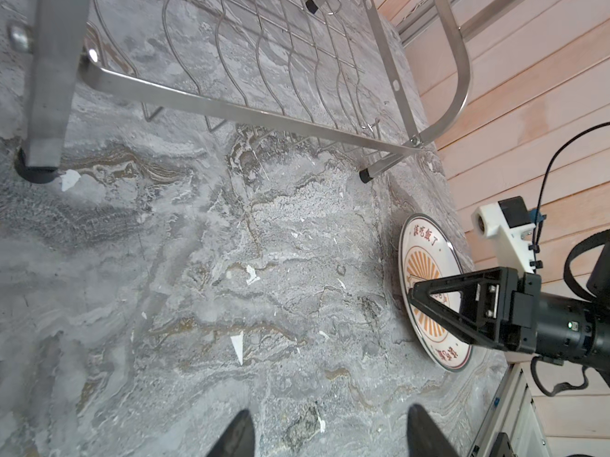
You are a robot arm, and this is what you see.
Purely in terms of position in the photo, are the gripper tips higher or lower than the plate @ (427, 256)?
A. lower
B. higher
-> A
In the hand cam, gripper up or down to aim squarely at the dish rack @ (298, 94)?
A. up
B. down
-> A
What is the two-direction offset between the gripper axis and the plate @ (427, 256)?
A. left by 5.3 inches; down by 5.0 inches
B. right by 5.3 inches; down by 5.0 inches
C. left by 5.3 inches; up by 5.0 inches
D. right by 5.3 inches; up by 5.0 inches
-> B
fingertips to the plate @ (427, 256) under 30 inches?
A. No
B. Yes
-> B
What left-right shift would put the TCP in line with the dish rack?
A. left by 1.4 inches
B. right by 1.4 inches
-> A
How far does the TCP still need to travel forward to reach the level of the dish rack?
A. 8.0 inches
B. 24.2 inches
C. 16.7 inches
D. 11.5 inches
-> D
